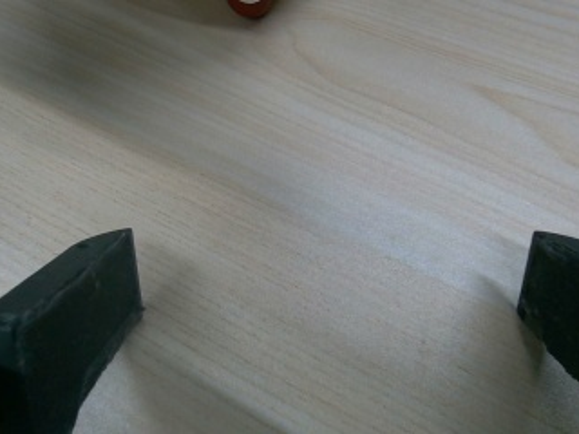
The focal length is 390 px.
From the camera, how far is the spot at pixel (127,340)?
A) 9.7 cm
B) 14.8 cm

A) 9.7 cm

If you stretched a string from the spot at pixel (22,161) straight to the spot at pixel (127,340), how long would it be?
A) 3.9 cm
B) 6.7 cm

B) 6.7 cm

what's the real distance the spot at pixel (98,255) to the spot at pixel (386,324)
A) 6.8 cm
B) 3.4 cm

A) 6.8 cm

Out of the spot at pixel (332,174) and the spot at pixel (98,255), which one is the farther away?
A) the spot at pixel (332,174)
B) the spot at pixel (98,255)

A) the spot at pixel (332,174)

